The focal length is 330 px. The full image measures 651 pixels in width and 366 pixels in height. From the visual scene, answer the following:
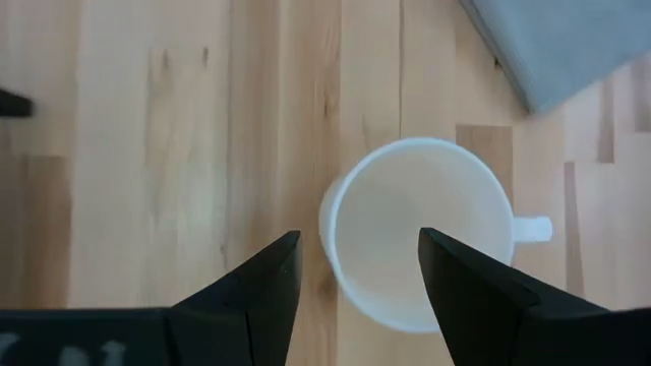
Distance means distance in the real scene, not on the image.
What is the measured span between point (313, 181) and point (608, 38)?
9.65 inches

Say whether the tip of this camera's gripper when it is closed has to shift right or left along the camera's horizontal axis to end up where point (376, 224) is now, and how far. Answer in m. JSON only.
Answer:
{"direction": "right", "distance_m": 0.024}

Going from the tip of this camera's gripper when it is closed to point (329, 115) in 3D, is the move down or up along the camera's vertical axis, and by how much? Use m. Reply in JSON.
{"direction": "up", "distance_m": 0.069}

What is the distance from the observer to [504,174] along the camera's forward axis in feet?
0.81

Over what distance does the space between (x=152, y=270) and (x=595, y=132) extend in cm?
34.2

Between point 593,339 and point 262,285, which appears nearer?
point 593,339

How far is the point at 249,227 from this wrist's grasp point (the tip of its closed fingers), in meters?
0.13

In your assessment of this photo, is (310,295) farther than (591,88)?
No

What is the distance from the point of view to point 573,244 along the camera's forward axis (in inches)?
9.87

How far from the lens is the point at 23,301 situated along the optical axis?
204 millimetres

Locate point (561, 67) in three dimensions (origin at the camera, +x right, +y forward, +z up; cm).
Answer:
(16.9, 23.7, 8.7)

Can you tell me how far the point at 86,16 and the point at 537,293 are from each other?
0.929ft

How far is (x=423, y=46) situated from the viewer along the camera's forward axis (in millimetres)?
241

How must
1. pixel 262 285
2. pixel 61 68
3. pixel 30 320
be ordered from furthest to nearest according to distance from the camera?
pixel 61 68 > pixel 262 285 > pixel 30 320

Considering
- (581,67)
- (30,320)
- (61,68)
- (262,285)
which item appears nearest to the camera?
(30,320)

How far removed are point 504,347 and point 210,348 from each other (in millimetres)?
54

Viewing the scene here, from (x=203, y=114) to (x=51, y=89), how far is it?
0.10 metres

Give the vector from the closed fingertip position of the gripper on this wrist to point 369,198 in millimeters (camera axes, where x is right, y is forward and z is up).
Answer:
(18, 123, 11)

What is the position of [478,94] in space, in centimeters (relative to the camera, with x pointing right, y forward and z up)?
(11.2, 24.5, 7.0)

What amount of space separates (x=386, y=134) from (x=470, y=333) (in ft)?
0.58

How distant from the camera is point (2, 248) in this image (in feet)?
0.67

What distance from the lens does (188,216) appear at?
218 millimetres

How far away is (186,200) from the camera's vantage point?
0.716ft

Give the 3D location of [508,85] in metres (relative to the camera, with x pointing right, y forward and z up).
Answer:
(0.136, 0.248, 0.077)

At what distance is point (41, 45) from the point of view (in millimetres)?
210

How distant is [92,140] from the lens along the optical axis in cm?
21.2

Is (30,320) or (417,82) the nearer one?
(30,320)
